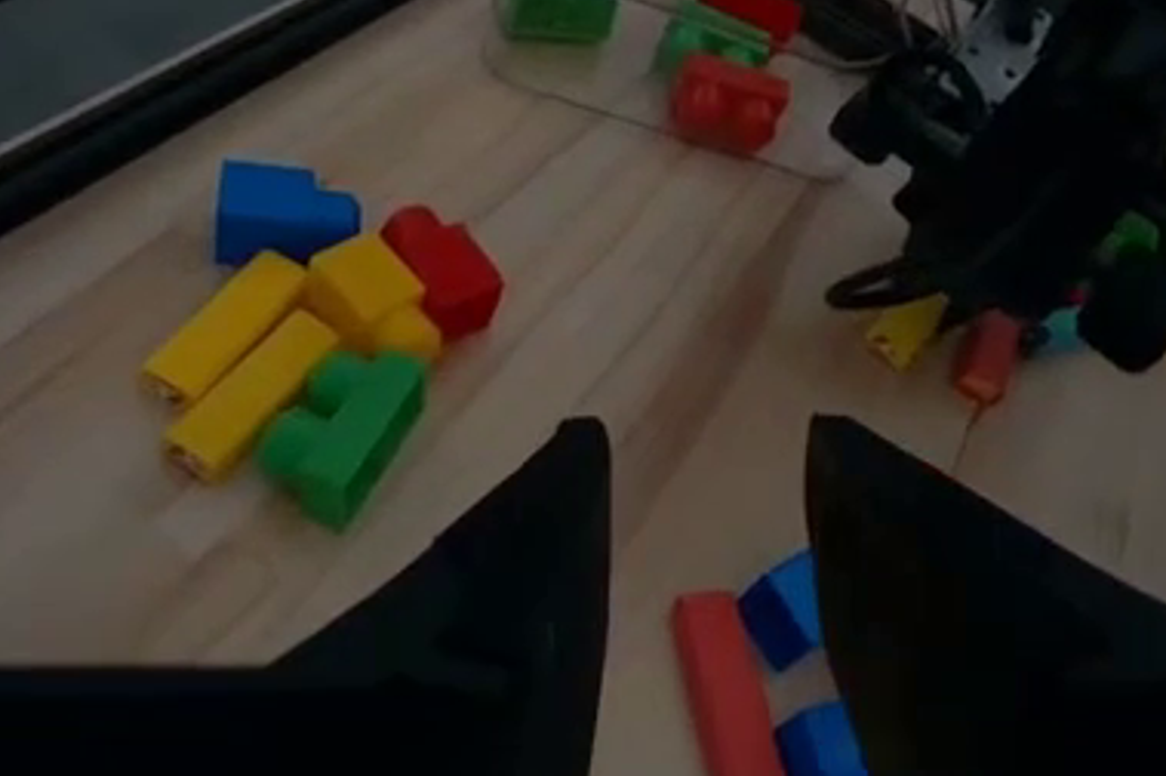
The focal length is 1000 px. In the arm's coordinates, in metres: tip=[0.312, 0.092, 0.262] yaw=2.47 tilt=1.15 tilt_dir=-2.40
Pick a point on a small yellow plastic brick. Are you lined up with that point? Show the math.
Small yellow plastic brick: pixel (207, 441)
Spot straight below the gripper: below the image
Gap right in the image ≈ -0.087 m
Gap up in the image ≈ 0.150 m
Image right, in the arm's axes = (cos(yaw), sin(yaw)) = (cos(2.47), sin(2.47)) = (-0.783, 0.622)
Image up, in the arm's axes = (-sin(yaw), cos(yaw)) = (-0.622, -0.783)
Move = gap right · image right + gap up · image up = -0.087 · (-0.783, 0.622) + 0.150 · (-0.622, -0.783) = (-0.025, -0.172) m
Target = tip + move = (0.312, 0.092) + (-0.025, -0.172) = (0.287, -0.080) m
Distance to move = √((-0.025)² + (-0.172)²) = 0.174 m
Lined up (within 0.02 m)? 0.174 ≥ 0.02, so no
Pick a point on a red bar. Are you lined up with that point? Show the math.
Red bar: pixel (715, 648)
Spot straight below the gripper: below the image
Gap right in the image ≈ 0.107 m
Gap up in the image ≈ 0.104 m
Image right, in the arm's axes = (cos(yaw), sin(yaw)) = (cos(2.47), sin(2.47)) = (-0.783, 0.622)
Image up, in the arm's axes = (-sin(yaw), cos(yaw)) = (-0.622, -0.783)
Move = gap right · image right + gap up · image up = 0.107 · (-0.783, 0.622) + 0.104 · (-0.622, -0.783) = (-0.148, -0.015) m
Target = tip + move = (0.312, 0.092) + (-0.148, -0.015) = (0.164, 0.077) m
Distance to move = √((-0.148)² + (-0.015)²) = 0.149 m
Lined up (within 0.02 m)? 0.149 ≥ 0.02, so no
